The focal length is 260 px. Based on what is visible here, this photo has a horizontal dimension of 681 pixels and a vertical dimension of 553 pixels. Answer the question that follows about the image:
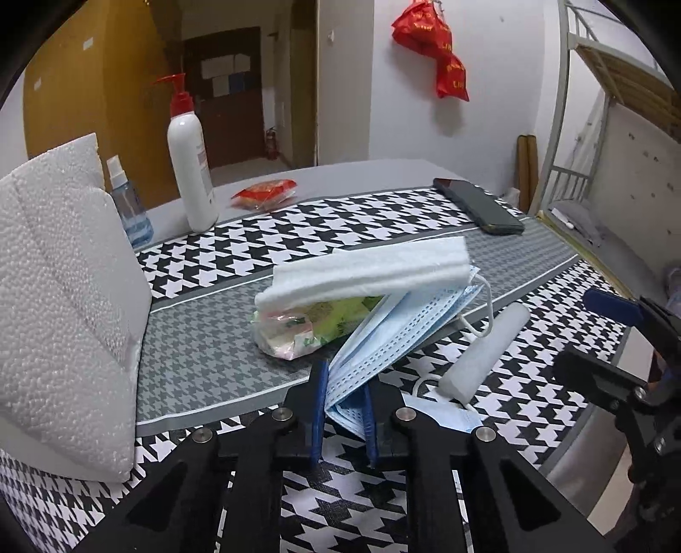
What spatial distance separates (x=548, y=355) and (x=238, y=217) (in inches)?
14.32

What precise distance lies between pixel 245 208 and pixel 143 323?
0.211 m

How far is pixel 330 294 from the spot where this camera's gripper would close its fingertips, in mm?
37

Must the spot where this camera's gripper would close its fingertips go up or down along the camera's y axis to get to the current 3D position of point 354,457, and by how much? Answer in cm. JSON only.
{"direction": "down", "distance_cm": 5.0}

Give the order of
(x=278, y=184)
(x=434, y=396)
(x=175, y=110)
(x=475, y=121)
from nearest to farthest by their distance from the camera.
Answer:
1. (x=434, y=396)
2. (x=175, y=110)
3. (x=278, y=184)
4. (x=475, y=121)

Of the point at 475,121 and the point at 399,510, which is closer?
the point at 399,510

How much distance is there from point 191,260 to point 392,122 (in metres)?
1.297

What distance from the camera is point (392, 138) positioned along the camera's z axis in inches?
46.78

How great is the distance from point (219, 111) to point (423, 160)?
11.369ft

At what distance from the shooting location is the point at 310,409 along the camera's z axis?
3.32 inches

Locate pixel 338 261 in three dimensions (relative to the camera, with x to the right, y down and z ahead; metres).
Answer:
(-0.002, -0.020, 0.149)

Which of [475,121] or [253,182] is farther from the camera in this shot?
[475,121]

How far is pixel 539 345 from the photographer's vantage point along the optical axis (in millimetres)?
166

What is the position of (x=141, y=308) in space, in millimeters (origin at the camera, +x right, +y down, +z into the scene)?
(-167, 10, 171)

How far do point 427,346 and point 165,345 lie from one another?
19.3 centimetres

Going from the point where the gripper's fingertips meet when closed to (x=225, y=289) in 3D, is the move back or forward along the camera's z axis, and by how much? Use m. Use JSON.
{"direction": "forward", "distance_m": 0.078}

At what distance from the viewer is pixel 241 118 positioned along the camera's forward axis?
2.757m

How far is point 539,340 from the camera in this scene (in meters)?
0.170

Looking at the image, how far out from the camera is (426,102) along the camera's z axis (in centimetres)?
108.5

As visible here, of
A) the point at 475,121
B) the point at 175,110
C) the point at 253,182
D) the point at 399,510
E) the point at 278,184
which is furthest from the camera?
the point at 475,121

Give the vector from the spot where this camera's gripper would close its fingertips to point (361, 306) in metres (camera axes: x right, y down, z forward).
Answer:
(0.011, -0.029, 0.022)

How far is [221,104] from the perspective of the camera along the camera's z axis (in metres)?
2.501

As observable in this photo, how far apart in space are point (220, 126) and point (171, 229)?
3.563m

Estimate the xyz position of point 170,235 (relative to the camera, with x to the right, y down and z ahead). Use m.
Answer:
(-0.224, -0.078, 0.281)

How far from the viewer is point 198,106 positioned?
7.801 ft

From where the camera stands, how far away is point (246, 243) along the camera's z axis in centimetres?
26.1

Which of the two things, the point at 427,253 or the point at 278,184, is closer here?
the point at 427,253
